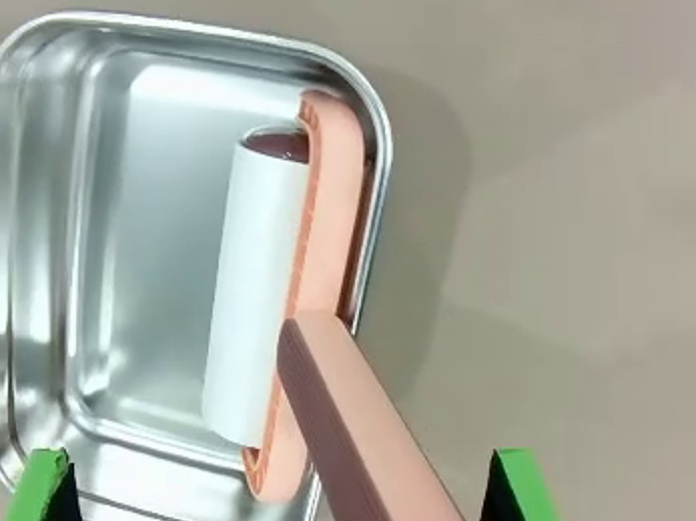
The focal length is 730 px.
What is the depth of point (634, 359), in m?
0.26
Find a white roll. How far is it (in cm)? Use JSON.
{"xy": [269, 161], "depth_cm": 21.2}
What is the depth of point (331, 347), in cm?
18.8
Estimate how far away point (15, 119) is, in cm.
22.3
